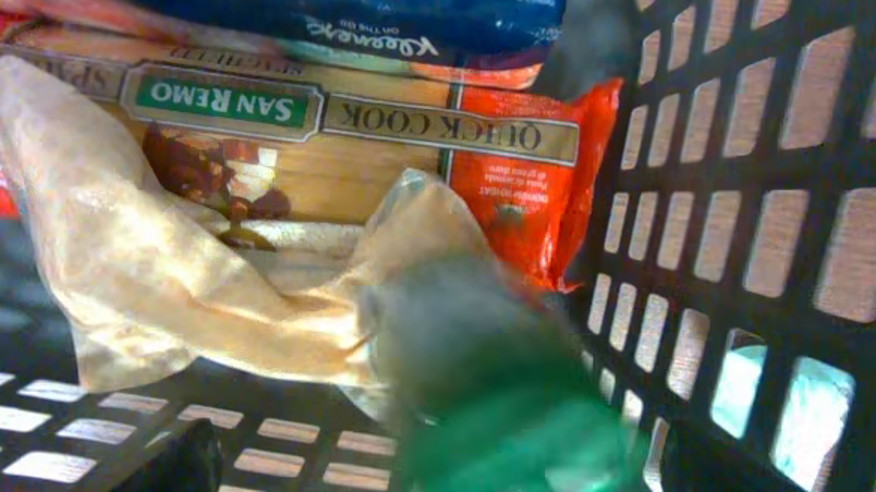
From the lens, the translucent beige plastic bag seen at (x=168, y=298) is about 18 cm away.
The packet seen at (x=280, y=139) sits 15 cm from the gripper's fingertips.
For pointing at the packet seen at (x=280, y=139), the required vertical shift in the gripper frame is up.
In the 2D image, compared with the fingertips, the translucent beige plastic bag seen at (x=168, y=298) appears higher.
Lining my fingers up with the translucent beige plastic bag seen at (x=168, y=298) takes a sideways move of 10 cm left.
